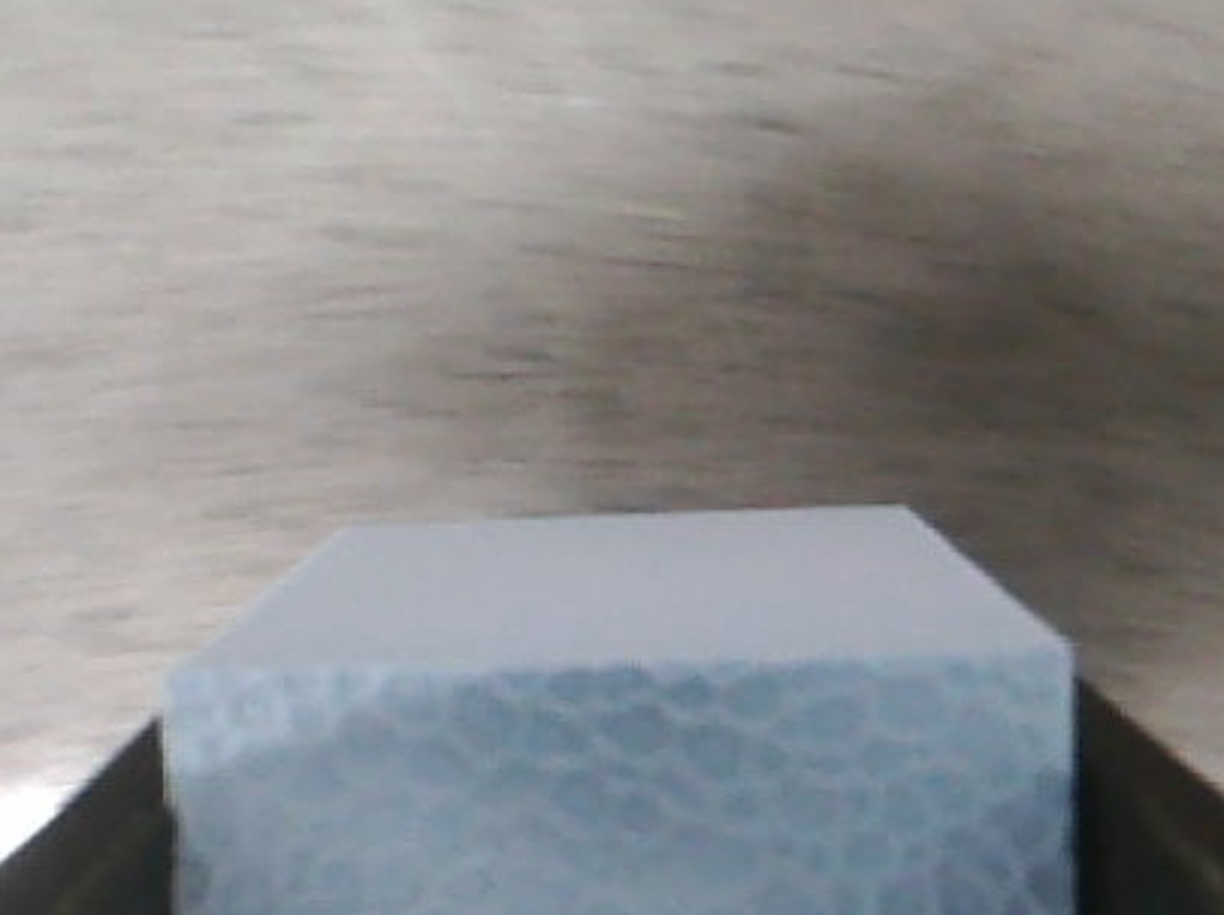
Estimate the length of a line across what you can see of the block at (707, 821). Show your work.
Physical span ≈ 5.7 cm
Edges: (179, 821), (1068, 821)
Span in the image = 1068 - 179 = 889 px
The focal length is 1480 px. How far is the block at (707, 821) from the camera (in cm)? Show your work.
Distance from the camera = focal length * physical span / span in the image = 1480 * 5.7 / 889 = 9.5 cm
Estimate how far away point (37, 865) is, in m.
0.09
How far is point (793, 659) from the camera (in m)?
0.10
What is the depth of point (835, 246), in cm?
20.2
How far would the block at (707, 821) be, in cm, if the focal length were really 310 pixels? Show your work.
Distance from the camera = focal length * physical span / span in the image = 310 * 5.7 / 889 = 2.0 cm
